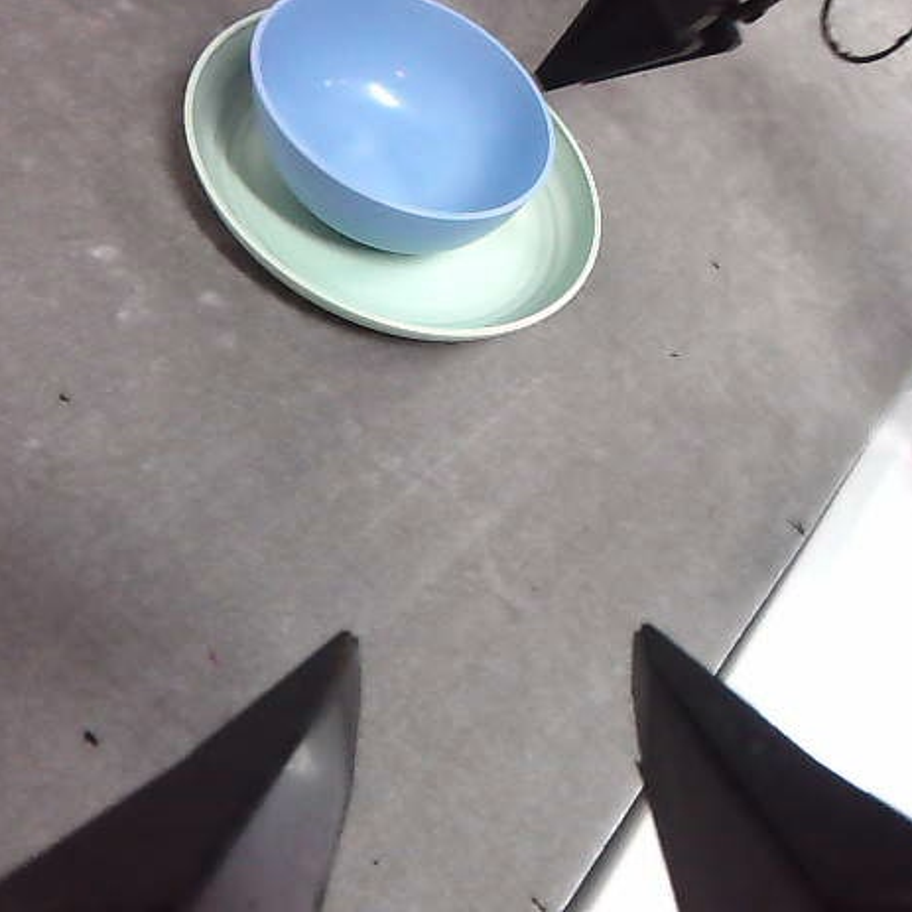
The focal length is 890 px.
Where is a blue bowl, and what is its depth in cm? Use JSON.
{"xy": [402, 125], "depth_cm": 44.8}
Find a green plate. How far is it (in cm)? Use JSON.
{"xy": [491, 286], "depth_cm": 43.1}
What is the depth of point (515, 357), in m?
0.422
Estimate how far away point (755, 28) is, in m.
0.659
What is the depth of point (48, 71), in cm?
39.3
